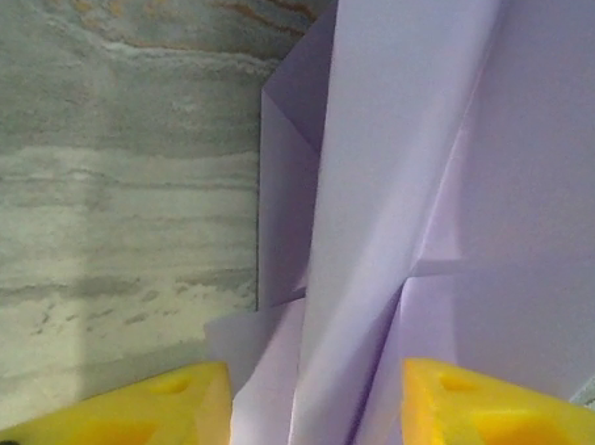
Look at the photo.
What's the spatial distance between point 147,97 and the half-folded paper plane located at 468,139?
around 0.058 m

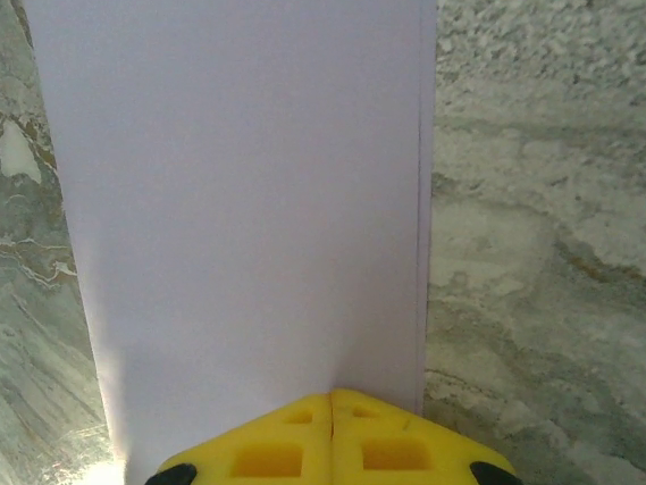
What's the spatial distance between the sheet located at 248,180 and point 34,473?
around 0.176 m

